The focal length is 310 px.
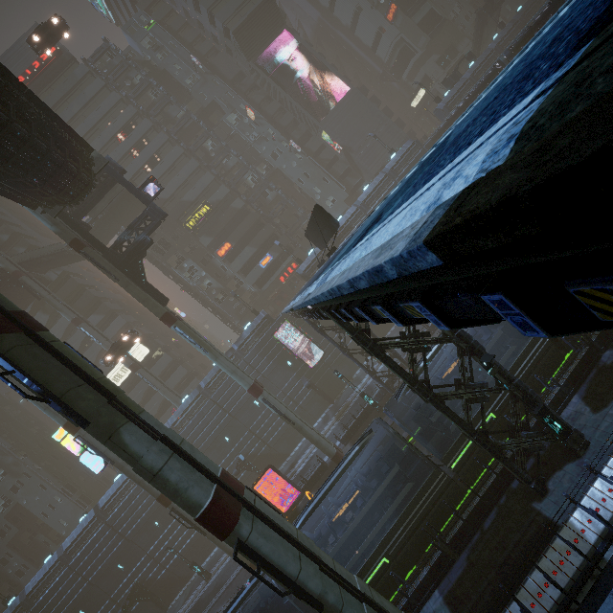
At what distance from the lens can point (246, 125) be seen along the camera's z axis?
50875 mm

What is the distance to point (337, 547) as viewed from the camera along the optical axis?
14.0m

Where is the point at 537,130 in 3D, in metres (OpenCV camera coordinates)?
(0.79, -0.60, 1.04)

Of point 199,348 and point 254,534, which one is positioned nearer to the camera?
point 254,534

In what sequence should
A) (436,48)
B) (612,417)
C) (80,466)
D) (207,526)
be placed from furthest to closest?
1. (436,48)
2. (80,466)
3. (612,417)
4. (207,526)

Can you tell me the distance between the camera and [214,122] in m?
51.9

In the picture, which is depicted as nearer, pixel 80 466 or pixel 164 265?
pixel 164 265

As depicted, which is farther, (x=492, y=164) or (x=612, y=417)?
(x=612, y=417)

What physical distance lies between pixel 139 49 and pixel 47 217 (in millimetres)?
45667

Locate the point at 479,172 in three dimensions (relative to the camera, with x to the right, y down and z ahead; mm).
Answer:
(755, -584, 1339)

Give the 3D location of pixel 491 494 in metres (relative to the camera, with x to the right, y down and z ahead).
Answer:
(7.92, 8.04, 13.09)

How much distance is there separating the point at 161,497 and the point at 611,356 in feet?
96.8

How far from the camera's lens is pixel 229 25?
4678cm

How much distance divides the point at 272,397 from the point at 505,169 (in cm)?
2612

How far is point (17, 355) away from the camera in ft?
29.4

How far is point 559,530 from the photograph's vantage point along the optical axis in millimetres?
10047

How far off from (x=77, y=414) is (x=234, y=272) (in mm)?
42209

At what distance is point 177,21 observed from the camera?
2039 inches

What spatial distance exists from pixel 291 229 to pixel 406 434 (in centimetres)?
3622

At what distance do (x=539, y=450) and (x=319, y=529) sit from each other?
10951mm

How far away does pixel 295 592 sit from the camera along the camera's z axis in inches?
362

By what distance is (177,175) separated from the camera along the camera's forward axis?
46.5m

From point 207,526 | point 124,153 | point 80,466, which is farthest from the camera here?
point 80,466
